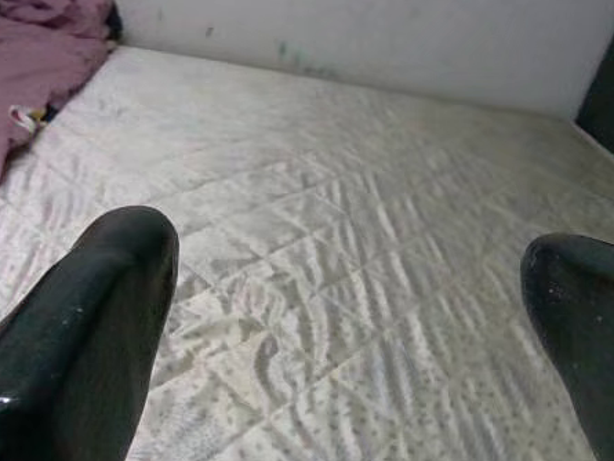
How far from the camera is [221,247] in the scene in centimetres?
77.1

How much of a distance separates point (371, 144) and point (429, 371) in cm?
61.8

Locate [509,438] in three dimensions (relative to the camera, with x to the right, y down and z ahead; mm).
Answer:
(216, 221, 595)

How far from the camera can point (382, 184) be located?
3.358ft

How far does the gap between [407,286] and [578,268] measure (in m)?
0.707

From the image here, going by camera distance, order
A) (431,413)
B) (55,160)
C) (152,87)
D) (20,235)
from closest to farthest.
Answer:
(431,413)
(20,235)
(55,160)
(152,87)

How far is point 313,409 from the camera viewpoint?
577 mm

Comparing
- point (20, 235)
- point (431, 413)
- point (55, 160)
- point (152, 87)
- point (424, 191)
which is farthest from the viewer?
point (152, 87)

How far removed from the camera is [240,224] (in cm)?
82.7

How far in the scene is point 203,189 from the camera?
88.7cm

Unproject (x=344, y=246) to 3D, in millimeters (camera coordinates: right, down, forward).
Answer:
(55, 23, 831)

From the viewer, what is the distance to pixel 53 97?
3.311 feet

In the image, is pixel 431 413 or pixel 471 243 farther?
pixel 471 243

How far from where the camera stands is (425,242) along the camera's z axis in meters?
0.889

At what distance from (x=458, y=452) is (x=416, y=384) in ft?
0.289

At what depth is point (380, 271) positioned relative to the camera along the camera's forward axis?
0.796 metres

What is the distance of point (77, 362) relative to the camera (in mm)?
64

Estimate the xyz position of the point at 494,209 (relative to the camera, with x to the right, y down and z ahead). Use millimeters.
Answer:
(350, -40, 1033)

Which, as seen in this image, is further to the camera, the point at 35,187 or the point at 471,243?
the point at 471,243

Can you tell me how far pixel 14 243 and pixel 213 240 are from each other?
247mm

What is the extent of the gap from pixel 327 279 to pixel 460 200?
0.398 m

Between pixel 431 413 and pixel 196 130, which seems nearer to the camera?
pixel 431 413
